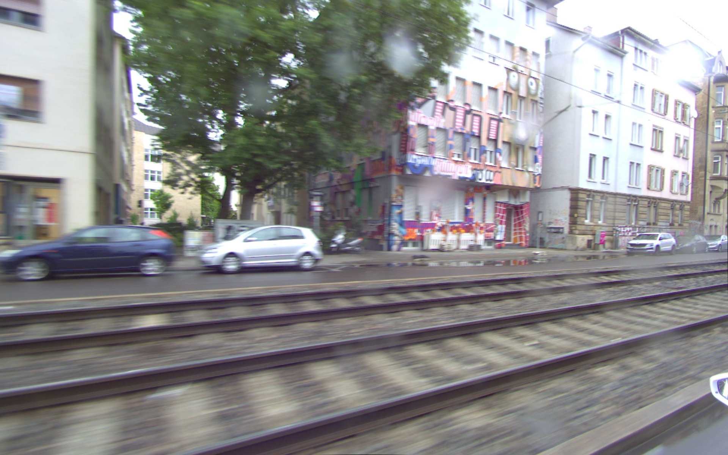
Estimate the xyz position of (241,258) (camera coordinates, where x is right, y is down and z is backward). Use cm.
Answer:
(-405, 89, -1209)

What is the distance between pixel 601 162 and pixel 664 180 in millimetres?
10452

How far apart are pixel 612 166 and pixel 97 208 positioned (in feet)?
116

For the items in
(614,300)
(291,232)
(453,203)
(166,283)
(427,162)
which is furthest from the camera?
(453,203)

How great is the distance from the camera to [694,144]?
131 feet

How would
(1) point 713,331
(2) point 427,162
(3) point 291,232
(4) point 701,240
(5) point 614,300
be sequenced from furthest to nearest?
(4) point 701,240 > (2) point 427,162 > (3) point 291,232 > (5) point 614,300 > (1) point 713,331

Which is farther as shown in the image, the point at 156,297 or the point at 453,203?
the point at 453,203

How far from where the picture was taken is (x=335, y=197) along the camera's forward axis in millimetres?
28647

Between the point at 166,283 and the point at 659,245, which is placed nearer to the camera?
the point at 166,283

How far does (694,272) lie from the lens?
506 inches

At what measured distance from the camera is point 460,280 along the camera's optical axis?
9.48 meters

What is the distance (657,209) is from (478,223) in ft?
69.1

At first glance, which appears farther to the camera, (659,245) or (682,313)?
(659,245)

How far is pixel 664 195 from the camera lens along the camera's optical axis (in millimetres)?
35341

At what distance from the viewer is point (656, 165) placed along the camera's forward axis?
112ft

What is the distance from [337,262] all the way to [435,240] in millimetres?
9337

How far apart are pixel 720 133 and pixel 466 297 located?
161ft

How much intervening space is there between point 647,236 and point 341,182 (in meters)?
22.1

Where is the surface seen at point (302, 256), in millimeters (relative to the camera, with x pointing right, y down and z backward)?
(-2277, 892, -13210)

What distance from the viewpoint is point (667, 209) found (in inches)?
1441

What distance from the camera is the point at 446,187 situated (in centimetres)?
2446

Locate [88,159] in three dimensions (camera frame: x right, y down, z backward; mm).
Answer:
(-10844, -2670, -14536)

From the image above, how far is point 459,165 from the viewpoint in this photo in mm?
23284
